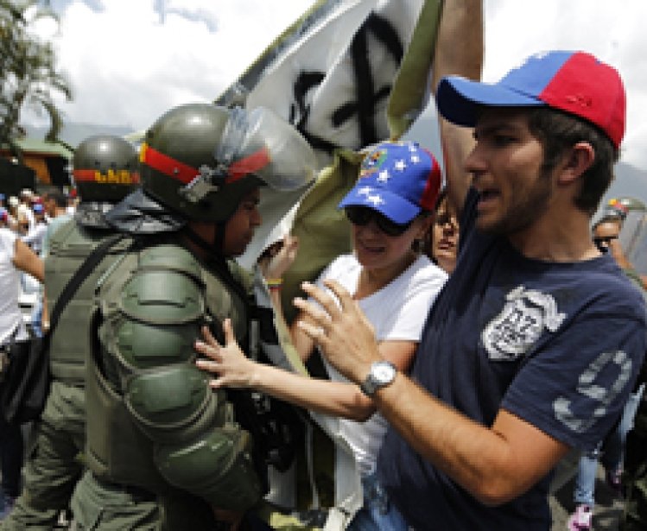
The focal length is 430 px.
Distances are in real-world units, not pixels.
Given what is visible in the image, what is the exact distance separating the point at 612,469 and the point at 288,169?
4.73 meters

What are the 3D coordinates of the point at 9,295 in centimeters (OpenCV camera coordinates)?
(-271, 26, 372)

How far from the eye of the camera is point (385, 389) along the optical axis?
118cm

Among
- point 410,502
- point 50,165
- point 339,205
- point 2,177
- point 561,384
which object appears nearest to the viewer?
point 561,384

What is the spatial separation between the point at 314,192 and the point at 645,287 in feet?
10.1

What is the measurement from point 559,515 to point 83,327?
4.26 m

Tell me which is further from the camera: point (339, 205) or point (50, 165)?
point (50, 165)

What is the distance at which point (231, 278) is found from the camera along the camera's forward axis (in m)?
1.81

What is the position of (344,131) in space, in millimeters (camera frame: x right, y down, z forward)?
(101, -650, 2094)

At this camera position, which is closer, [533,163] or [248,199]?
[533,163]

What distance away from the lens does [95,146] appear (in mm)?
3166

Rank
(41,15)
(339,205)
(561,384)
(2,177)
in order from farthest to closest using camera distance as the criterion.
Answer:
(41,15)
(2,177)
(339,205)
(561,384)

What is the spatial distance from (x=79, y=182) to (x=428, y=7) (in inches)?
104

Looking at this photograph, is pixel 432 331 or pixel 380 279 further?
pixel 380 279

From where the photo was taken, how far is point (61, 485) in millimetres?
2512

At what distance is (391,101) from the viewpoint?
1767 millimetres

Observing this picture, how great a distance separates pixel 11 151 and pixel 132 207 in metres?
27.2

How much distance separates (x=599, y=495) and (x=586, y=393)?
4545mm

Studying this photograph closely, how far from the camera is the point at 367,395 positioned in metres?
1.21

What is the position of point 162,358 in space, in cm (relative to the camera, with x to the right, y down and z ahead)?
(-50, 29, 135)

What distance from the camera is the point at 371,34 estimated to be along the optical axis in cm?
179

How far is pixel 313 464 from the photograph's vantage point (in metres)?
1.96

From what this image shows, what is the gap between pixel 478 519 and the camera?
4.20ft
